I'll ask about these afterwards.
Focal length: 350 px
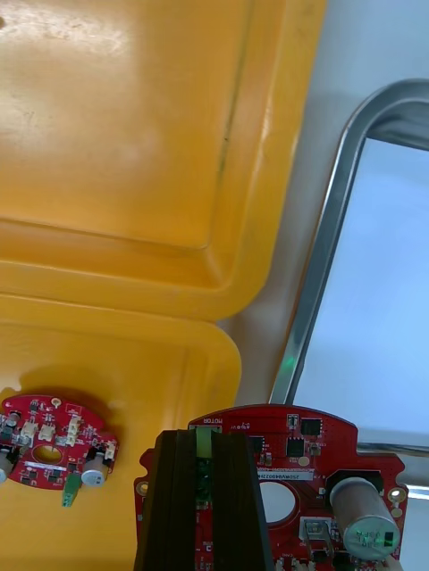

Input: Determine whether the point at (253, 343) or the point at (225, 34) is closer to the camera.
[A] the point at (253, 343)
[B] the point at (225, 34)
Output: B
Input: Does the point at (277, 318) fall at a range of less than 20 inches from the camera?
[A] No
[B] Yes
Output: B
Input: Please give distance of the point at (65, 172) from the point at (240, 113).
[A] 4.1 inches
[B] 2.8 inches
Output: A
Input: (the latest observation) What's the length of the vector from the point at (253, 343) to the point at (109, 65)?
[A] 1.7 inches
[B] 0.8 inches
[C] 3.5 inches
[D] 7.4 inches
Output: D
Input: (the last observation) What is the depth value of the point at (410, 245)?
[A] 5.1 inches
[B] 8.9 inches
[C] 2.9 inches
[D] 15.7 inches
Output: B
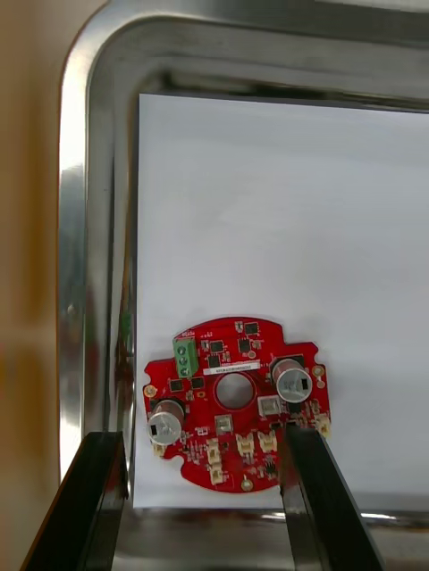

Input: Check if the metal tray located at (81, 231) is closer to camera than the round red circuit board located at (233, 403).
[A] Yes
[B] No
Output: A
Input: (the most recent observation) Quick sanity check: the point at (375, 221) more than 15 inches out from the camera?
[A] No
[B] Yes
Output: A
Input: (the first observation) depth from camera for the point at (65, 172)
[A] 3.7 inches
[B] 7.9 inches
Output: B
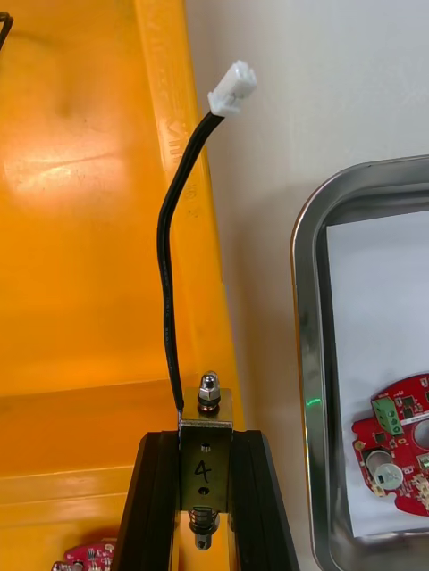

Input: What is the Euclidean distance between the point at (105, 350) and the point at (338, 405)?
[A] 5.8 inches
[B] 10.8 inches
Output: A
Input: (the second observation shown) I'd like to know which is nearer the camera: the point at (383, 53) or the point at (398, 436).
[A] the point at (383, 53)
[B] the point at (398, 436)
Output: A
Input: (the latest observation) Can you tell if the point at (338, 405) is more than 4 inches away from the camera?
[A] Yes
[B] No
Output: A
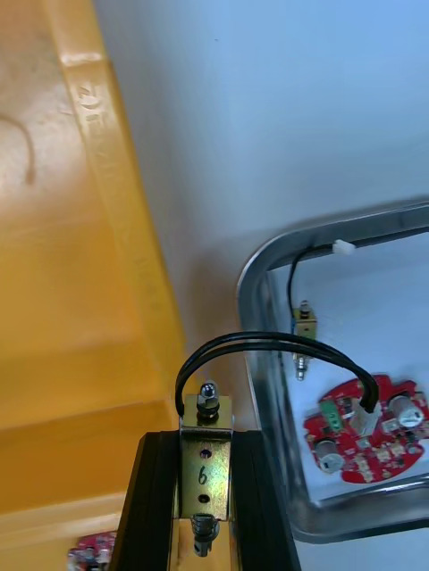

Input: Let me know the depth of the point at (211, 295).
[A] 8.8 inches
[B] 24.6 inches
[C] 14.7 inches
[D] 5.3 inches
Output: A
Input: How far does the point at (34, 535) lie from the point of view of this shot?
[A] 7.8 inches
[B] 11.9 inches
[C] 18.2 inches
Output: A
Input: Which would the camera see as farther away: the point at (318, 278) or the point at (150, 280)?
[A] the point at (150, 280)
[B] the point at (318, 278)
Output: B
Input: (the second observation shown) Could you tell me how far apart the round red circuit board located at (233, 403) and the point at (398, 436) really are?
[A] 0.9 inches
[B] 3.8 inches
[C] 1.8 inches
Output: B
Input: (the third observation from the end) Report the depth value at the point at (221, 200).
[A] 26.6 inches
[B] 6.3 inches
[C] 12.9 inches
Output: B
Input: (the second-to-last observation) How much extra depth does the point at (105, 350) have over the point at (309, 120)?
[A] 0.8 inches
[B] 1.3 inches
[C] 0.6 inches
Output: B
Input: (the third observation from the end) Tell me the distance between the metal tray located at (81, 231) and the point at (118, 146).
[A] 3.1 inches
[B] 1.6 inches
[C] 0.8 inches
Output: B
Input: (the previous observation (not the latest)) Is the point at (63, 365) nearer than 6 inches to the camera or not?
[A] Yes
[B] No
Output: B
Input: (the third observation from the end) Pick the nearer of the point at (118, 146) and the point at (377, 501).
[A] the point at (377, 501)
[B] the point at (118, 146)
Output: B
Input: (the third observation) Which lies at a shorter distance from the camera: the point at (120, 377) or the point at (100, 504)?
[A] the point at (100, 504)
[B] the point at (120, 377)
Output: A
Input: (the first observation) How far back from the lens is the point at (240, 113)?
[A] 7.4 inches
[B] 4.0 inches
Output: A
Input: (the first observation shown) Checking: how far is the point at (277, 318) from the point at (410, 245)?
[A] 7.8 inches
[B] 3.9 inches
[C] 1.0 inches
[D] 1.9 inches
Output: B
